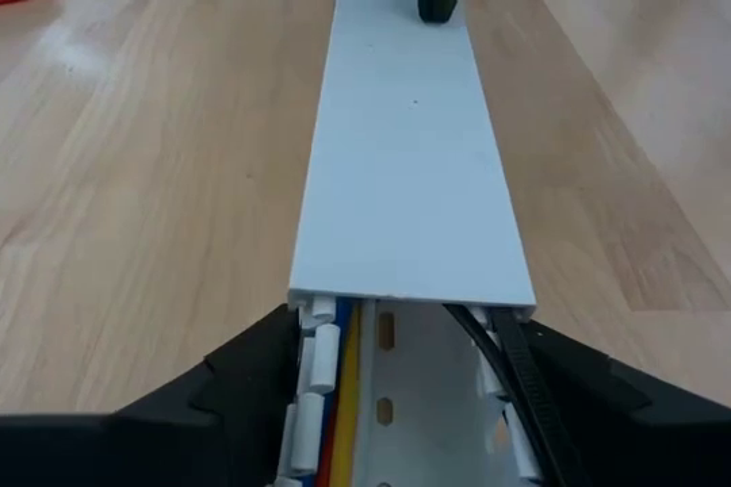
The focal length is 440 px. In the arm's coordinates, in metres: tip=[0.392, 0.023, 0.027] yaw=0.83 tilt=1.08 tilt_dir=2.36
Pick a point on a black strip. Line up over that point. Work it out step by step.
Black strip: pixel (516, 386)
Where the gripper would land: (398, 323)
Error right in the picture ~ 0.018 m
Error up in the picture ~ -0.024 m
Picture right, in the arm's axes = (cos(yaw), sin(yaw)) = (cos(0.83), sin(0.83)) = (0.675, 0.738)
Picture up, in the arm's axes = (-sin(yaw), cos(yaw)) = (-0.738, 0.675)
Move = error right * picture right + error up * picture up = 0.018 * (0.675, 0.738) + (-0.024) * (-0.738, 0.675) = (0.030, -0.003) m
Target = tip + move = (0.392, 0.023) + (0.030, -0.003) = (0.422, 0.020) m
Distance to move = sqrt(0.030**2 + (-0.003)**2) = 0.030 m
Lined up before moving (within 0.02 m)? 0.030 >= 0.02, so no
